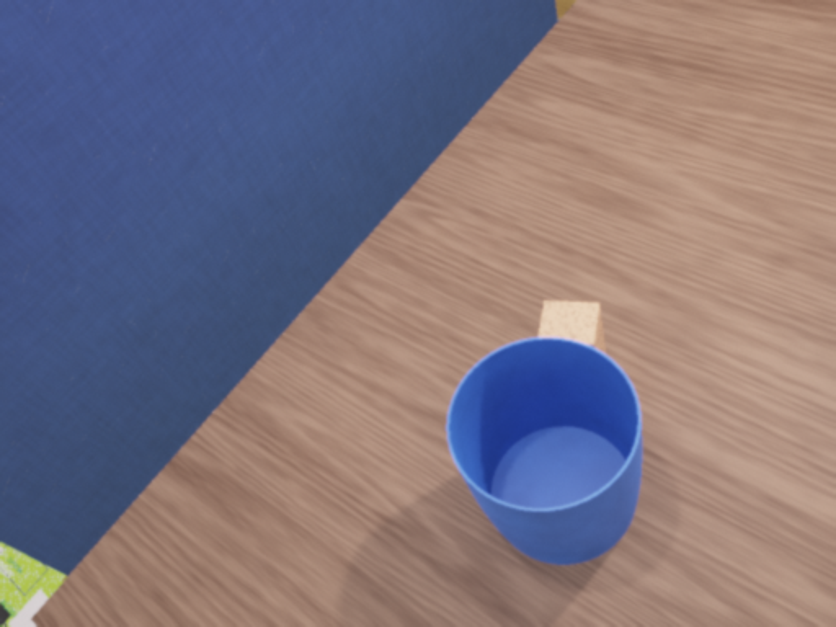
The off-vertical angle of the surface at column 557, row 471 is 90 degrees.
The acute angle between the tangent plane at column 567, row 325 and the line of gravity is 90 degrees.
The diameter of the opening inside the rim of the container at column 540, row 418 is 12.3 cm.
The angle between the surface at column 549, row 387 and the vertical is 3 degrees.
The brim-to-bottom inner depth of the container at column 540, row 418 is 12.2 cm.
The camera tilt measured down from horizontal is 52 degrees.
